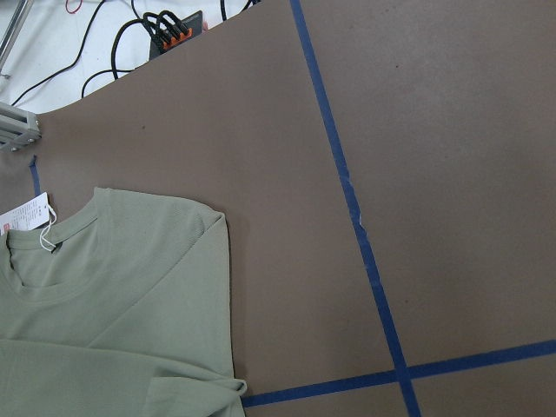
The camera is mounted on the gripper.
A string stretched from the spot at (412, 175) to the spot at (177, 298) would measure 26.9 cm.
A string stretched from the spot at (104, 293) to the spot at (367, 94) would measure 36.8 cm.
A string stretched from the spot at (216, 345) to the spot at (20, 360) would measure 29.3 cm.
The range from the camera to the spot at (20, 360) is 50.8 cm.
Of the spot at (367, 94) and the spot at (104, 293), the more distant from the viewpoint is the spot at (104, 293).
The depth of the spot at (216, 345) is 40.1 cm.
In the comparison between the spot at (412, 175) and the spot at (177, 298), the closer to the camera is the spot at (412, 175).
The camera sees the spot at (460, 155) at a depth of 34.7 cm.
